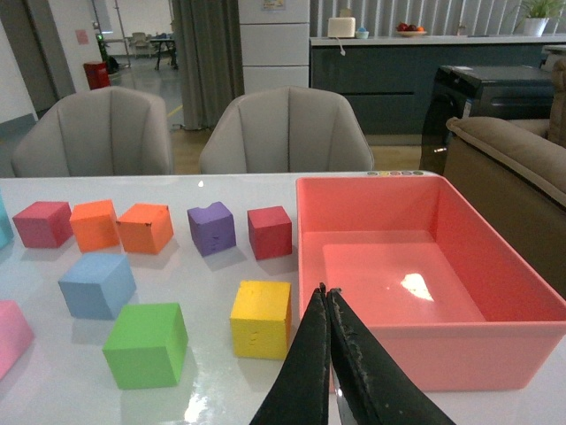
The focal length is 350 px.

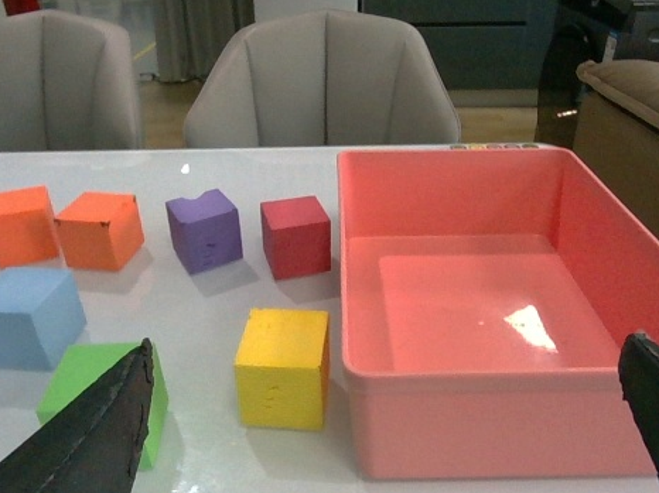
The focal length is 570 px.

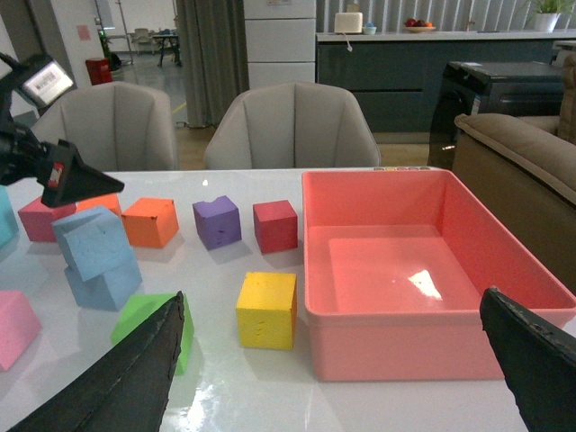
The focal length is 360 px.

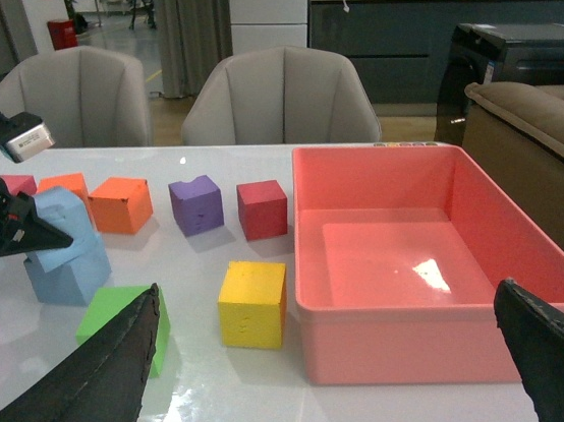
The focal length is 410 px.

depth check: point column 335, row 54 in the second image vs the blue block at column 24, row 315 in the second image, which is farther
point column 335, row 54 in the second image
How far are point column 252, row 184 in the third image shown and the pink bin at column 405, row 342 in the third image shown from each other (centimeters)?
54.3 centimeters
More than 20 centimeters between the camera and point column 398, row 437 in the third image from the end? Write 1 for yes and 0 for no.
1
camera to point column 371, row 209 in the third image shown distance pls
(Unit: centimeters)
61.5 centimeters
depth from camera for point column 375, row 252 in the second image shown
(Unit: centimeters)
60.7 centimeters
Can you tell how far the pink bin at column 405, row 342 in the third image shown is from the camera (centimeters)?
32.9 centimeters
